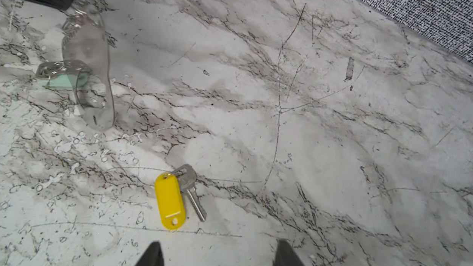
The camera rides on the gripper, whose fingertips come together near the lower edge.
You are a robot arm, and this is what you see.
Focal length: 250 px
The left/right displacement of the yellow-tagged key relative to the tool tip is 4.6 centimetres to the left.
